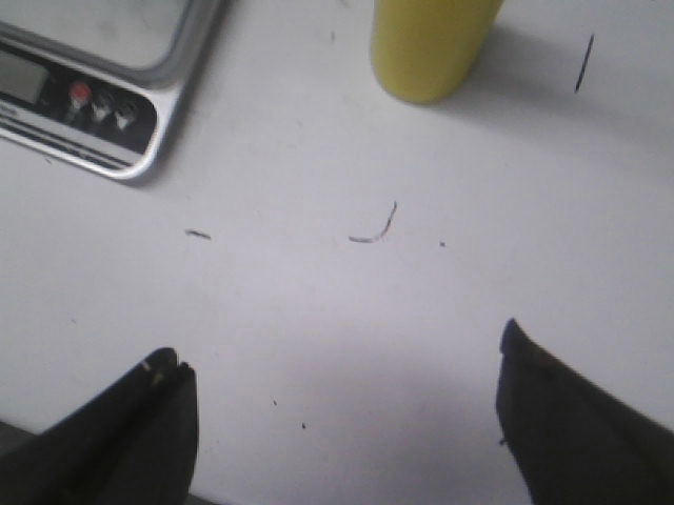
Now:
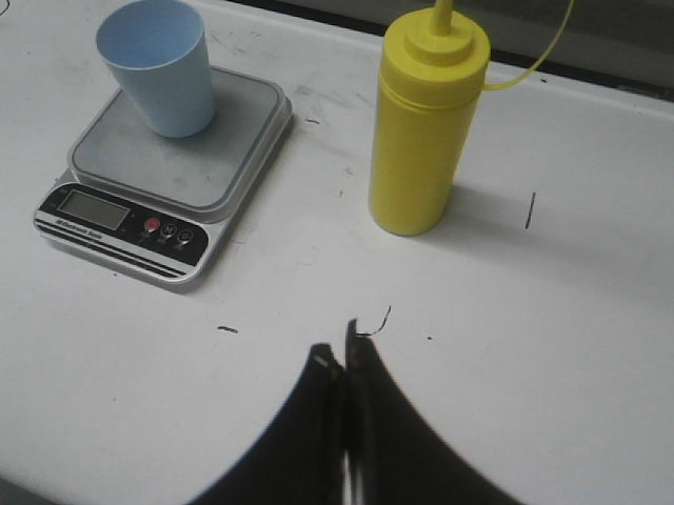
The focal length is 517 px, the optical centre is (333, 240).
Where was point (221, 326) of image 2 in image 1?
[190, 231]
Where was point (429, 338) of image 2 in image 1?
[442, 240]
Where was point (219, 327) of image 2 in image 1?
[187, 232]
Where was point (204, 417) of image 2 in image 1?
[177, 337]
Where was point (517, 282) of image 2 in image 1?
[557, 166]
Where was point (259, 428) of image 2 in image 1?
[242, 349]
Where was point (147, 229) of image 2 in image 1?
[76, 101]
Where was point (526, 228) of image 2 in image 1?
[576, 91]
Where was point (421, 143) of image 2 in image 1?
out of view
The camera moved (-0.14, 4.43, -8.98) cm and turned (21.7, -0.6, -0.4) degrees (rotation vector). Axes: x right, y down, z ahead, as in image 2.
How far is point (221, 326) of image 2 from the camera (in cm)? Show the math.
Same point in image 1: (190, 231)
Lens distortion: small
Without the rotation = (190, 231) rotated by (-21.7, 0.6, 0.4) degrees = (186, 434)
Disparity in y = 434 − 326 = 108 px
Pixels from centre = 434 − 240 = 194 px
Depth = (focal length × move down − pixels from centre × move ahead) / disparity = (517 × 4.43 − 194 × (-8.98)) / 108 = (2290.31 − (-1742.12)) / 108 = 4032.43 / 108 = 37.3 cm
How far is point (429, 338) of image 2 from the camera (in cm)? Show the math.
Same point in image 1: (442, 240)
Lens distortion: small
Without the rotation = (442, 240) rotated by (-21.7, 0.6, 0.4) degrees = (456, 447)
Disparity in y = 447 − 338 = 109 px
Pixels from centre = 447 − 240 = 207 px
Depth = (focal length × move down − pixels from centre × move ahead) / disparity = (517 × 4.43 − 207 × (-8.98)) / 109 = (2290.31 − (-1858.86)) / 109 = 4149.17 / 109 = 38.1 cm
